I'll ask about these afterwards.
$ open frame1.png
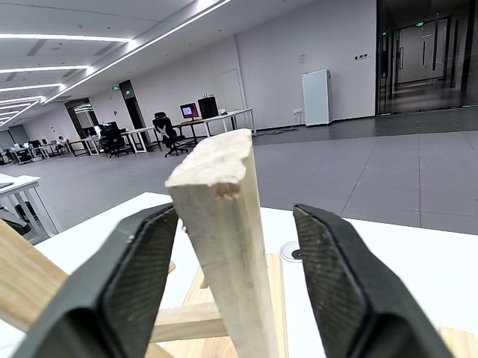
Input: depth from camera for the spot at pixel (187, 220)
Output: The depth is 0.079 m.
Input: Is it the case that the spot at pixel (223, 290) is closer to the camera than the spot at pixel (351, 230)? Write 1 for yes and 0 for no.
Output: 0
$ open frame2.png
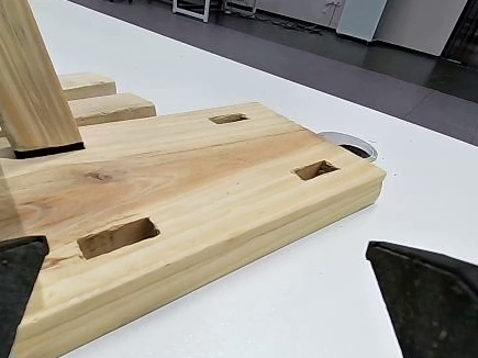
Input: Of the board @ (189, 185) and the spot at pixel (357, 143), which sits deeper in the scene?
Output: The spot at pixel (357, 143) is further away.
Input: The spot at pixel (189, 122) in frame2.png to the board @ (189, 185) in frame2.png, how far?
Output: Estimated: 0.082 m.
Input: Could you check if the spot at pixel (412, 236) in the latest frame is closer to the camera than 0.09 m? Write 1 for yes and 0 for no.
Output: 0
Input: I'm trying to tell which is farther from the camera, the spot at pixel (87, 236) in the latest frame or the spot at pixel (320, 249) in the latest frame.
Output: I think the spot at pixel (320, 249) in the latest frame.
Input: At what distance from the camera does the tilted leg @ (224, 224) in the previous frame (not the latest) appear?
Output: Somewhere near 0.078 m.
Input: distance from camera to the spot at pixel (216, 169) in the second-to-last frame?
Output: Estimated at 0.078 m.
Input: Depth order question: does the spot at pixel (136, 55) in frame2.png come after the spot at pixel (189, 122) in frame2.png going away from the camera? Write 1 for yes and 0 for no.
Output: 1
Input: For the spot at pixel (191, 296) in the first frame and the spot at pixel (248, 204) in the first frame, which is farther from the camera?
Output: The more distant is the spot at pixel (191, 296) in the first frame.
